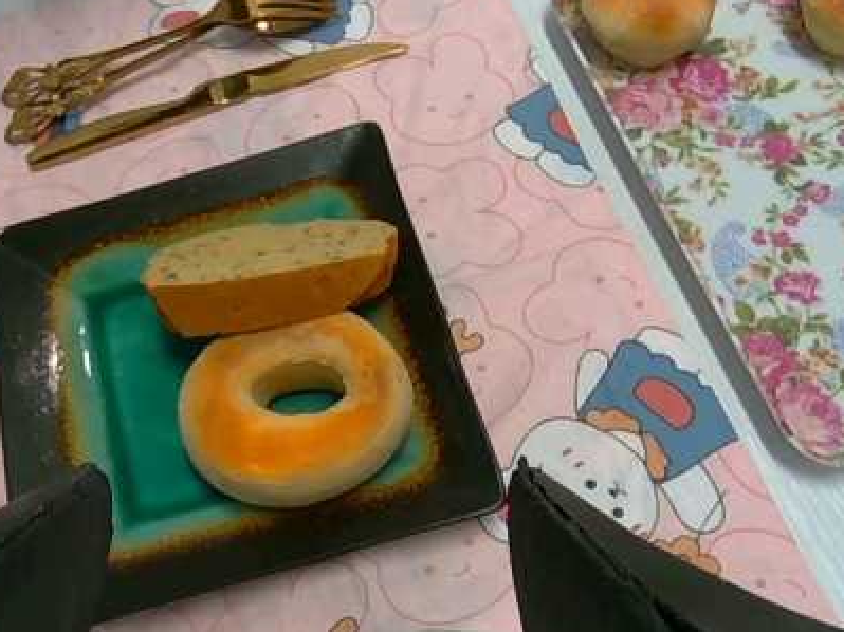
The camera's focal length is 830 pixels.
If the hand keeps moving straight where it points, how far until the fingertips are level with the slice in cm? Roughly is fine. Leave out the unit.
17
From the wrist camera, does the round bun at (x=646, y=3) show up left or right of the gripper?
right
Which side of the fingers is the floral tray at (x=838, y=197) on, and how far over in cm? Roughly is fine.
right by 24
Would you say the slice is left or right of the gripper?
left
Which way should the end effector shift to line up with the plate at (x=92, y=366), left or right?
left
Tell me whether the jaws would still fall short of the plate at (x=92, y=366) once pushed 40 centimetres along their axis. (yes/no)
no
